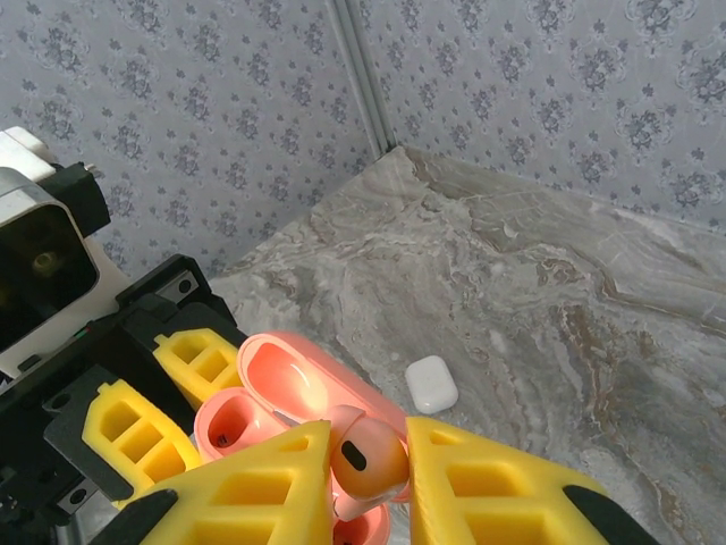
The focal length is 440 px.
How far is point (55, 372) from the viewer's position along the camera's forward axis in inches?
5.99

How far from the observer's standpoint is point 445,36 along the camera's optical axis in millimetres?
641

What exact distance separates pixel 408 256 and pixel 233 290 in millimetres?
277

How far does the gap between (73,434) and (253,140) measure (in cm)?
68.2

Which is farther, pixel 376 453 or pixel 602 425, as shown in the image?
pixel 602 425

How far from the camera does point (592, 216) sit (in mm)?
567

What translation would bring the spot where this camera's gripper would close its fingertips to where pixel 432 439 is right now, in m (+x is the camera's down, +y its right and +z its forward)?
(-0.005, 0.011, -0.013)

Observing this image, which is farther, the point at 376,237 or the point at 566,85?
the point at 376,237

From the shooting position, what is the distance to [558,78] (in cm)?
54.5

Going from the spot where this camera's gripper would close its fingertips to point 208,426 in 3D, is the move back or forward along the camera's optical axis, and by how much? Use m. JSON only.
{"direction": "forward", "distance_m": 0.026}

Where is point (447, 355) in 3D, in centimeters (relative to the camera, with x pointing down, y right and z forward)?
(9.0, 9.0, 48.1)

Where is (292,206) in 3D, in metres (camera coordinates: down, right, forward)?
(-0.128, -0.138, 0.846)

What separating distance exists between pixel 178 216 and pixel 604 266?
0.623 meters

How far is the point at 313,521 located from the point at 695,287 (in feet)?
1.712

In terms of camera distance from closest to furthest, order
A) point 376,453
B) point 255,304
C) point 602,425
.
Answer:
point 376,453 → point 602,425 → point 255,304

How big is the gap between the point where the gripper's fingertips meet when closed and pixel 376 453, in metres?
0.005

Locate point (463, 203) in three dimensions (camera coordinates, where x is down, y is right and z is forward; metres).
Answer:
(-0.104, 0.149, 0.667)

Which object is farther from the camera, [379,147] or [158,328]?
[379,147]

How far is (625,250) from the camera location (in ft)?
1.679

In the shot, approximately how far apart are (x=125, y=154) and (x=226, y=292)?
24.6cm

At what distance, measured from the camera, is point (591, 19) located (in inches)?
18.70

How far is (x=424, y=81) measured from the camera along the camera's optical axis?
727 mm

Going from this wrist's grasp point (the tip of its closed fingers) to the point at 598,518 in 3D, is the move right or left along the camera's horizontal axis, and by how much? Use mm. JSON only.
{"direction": "right", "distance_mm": 29}

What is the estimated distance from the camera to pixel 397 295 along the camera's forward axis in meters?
0.569

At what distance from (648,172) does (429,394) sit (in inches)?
14.94

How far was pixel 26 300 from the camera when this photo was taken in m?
0.132

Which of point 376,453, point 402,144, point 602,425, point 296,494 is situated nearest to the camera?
point 296,494
